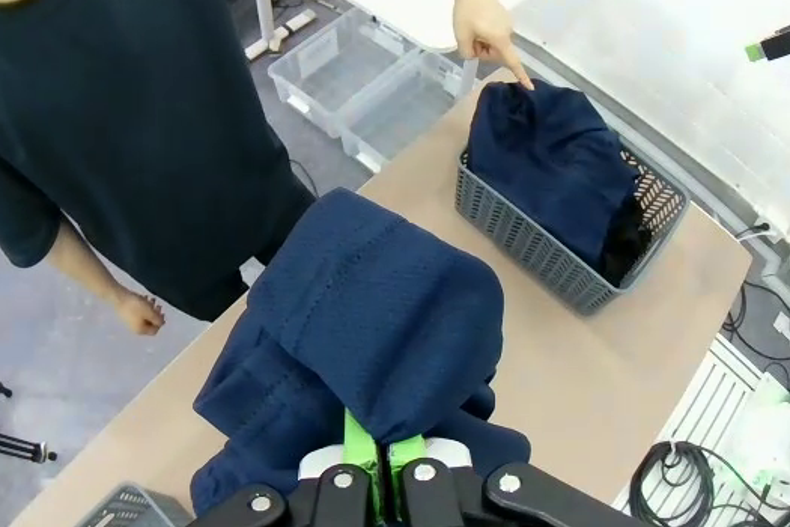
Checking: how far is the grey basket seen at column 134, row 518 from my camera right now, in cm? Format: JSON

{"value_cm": 61.9}

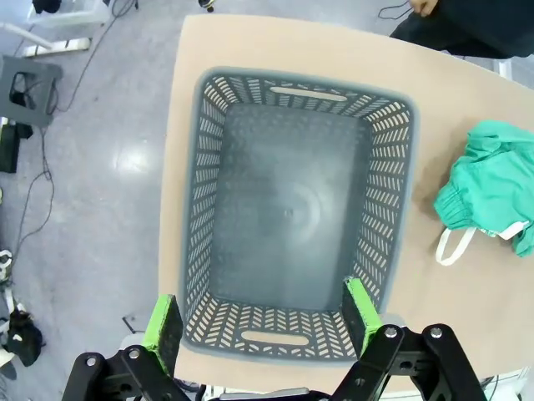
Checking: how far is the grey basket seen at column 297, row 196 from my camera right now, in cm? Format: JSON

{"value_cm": 40.4}

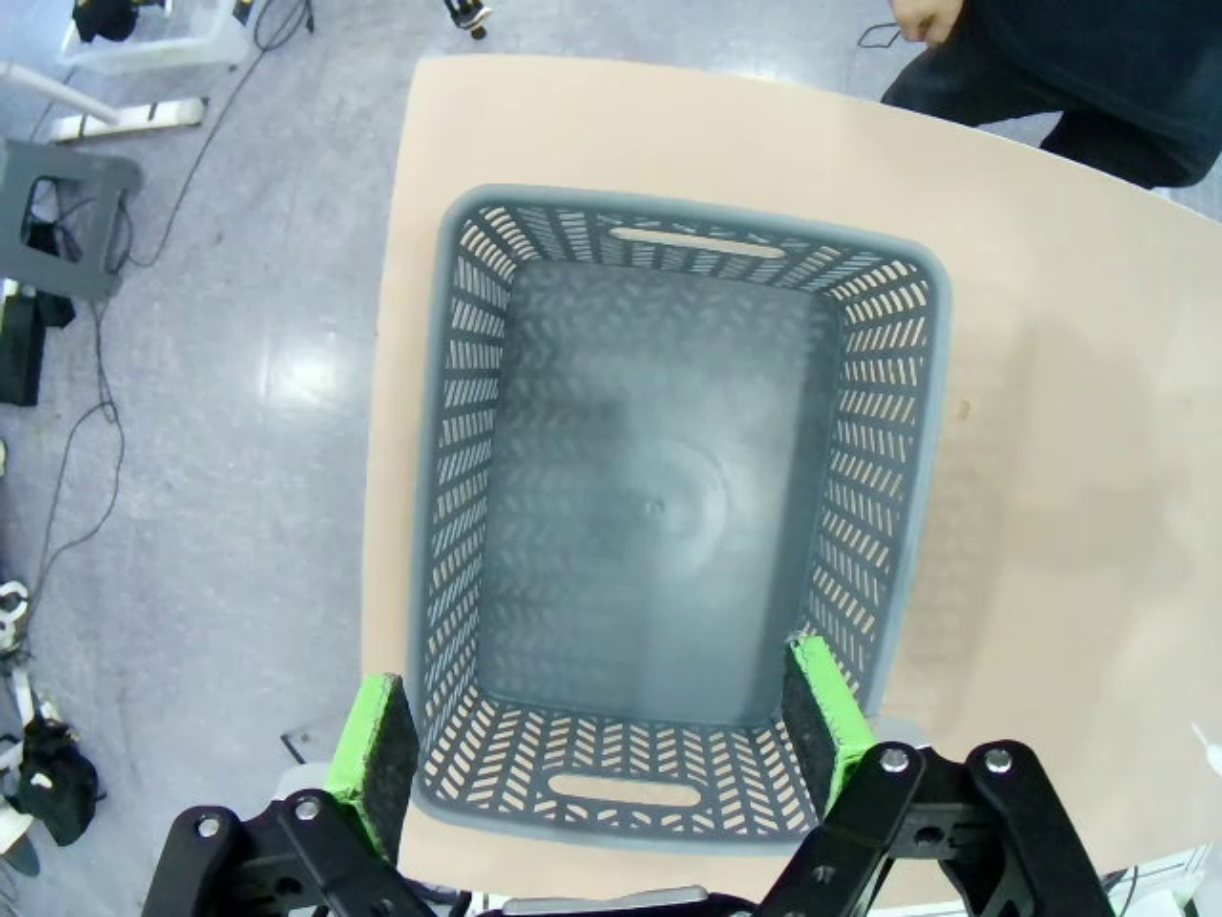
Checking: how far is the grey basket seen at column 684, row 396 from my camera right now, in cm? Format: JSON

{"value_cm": 40.1}

